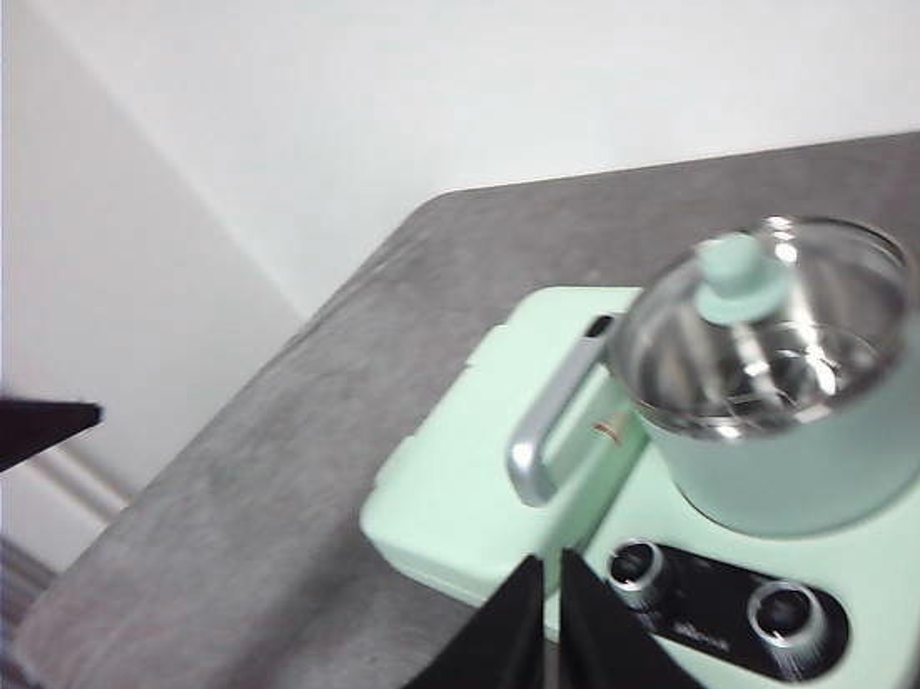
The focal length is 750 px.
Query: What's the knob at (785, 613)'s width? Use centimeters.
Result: It measures about 3.1 cm.
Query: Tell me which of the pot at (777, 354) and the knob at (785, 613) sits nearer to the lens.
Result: The knob, by the look of it.
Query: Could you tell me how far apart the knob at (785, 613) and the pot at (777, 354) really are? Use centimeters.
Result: Roughly 15.3 cm in a straight line.
